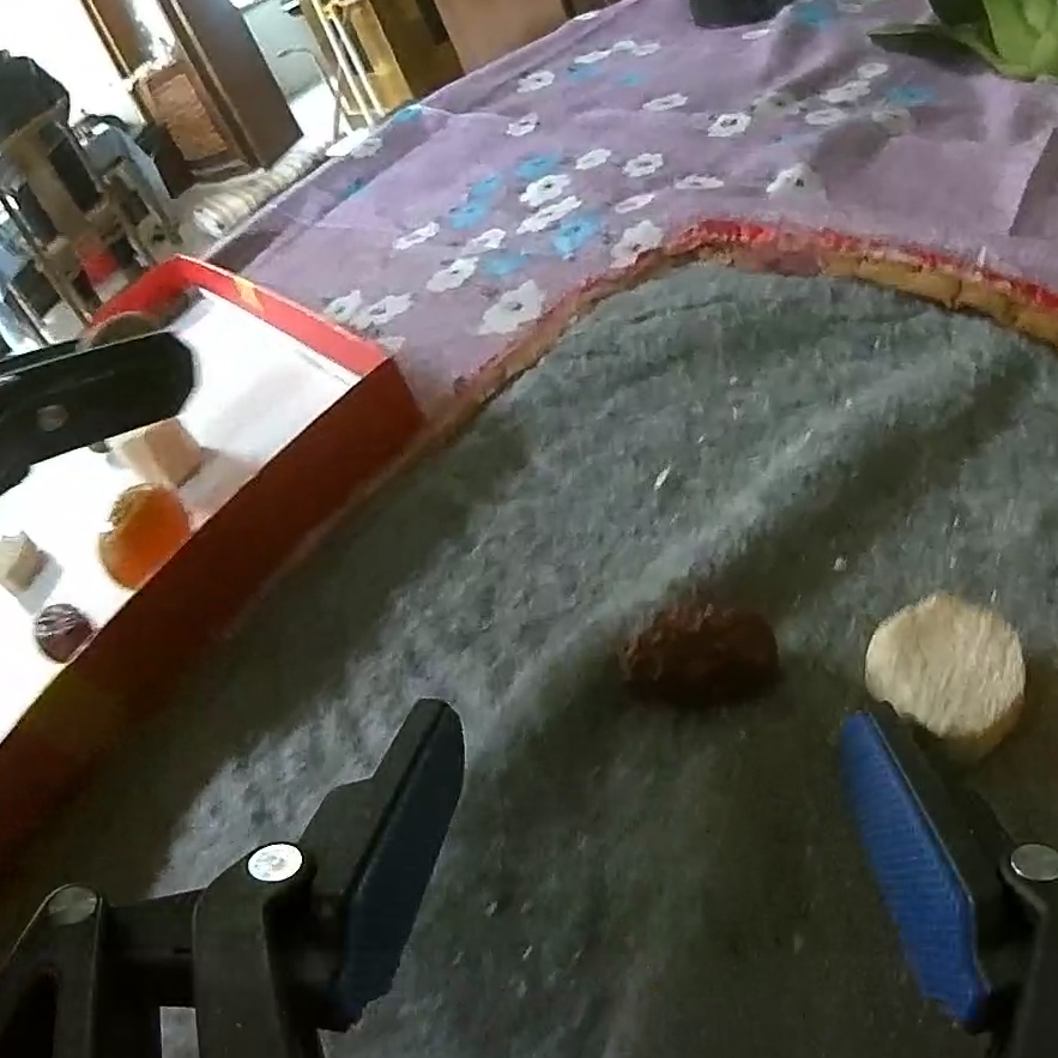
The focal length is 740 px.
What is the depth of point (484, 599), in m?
0.163
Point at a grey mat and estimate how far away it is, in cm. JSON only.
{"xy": [633, 936], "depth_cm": 11.2}
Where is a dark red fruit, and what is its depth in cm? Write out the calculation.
Position in the image: (701, 657)
Endpoints: (625, 646), (780, 664)
Size in the image = sqrt((780 - 625)^2 + (664 - 646)^2) = 156 px
True size ≈ 2.8 cm
Distance from the camera = focal length * true size / size in the image = 740 * 2.8 / 156 = 13.3 cm
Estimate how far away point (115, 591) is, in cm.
19.6
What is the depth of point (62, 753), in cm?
14.8
